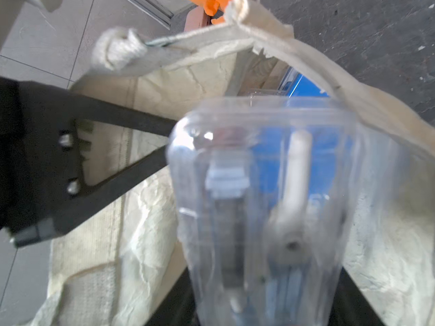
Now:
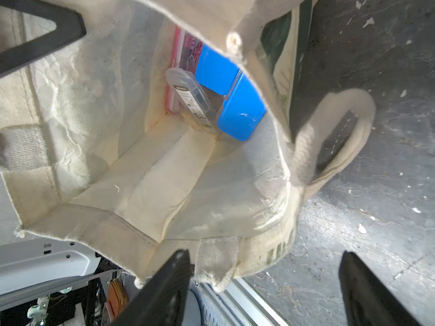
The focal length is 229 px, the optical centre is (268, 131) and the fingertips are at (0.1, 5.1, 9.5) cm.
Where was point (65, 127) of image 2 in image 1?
[140, 260]
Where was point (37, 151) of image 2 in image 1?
[101, 303]
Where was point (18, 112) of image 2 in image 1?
[96, 249]
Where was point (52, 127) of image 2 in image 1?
[126, 263]
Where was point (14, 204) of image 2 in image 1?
out of view
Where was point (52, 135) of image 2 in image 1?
[122, 274]
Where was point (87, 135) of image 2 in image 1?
[159, 267]
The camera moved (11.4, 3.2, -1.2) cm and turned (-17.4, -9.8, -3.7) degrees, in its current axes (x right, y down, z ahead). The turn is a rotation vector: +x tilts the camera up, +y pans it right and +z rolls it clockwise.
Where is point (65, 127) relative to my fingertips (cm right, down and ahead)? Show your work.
Match in image 1: (140, 260)
Lens distortion: small
Corrected for the turn = (140, 260) rotated by (17.4, 9.8, 3.7) degrees = (193, 168)
Shift in x = 193 − 65 = 128 px
Pixels from centre = 193 − 268 = -75 px
Depth = (focal length × move right − pixels from centre × move ahead) ÷ shift = (229 × 11.4 − (-75) × (-1.2)) ÷ 128 = (2610.6 − 90) ÷ 128 = 2520.6 ÷ 128 = 19.7 cm
Right of the camera = (x − centre x) × depth ÷ focal length = (65 − 268) × 19.7 ÷ 229 = -17.5 cm
Down from the camera = (y − centre y) × depth ÷ focal length = (127 − 131) × 19.7 ÷ 229 = -0.3 cm
Offset = (right, down, depth) − fingertips = (-17.5, -0.3, 19.7) − (0.1, 5.1, 9.5) = (-17.6, -5.4, 10.2) cm
Would closing now pinch that exact spot? no
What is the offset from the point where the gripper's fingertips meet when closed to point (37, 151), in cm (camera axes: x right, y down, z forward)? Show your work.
Match in image 1: (101, 303)
Lens distortion: small
Corrected for the turn = (101, 303) rotated by (17.4, 9.8, 3.7) degrees = (167, 195)
Shift in x = 167 − 37 = 130 px
Pixels from centre = 167 − 268 = -101 px
Depth = (focal length × move right − pixels from centre × move ahead) ÷ shift = (229 × 11.4 − (-101) × (-1.2)) ÷ 130 = (2610.6 − 121.2) ÷ 130 = 2489.4 ÷ 130 = 19.1 cm
Right of the camera = (x − centre x) × depth ÷ focal length = (37 − 268) × 19.1 ÷ 229 = -19.3 cm
Down from the camera = (y − centre y) × depth ÷ focal length = (151 − 131) × 19.1 ÷ 229 = 1.7 cm
Offset = (right, down, depth) − fingertips = (-19.3, 1.7, 19.1) − (0.1, 5.1, 9.5) = (-19.4, -3.4, 9.6) cm
Would closing now pinch that exact spot? no
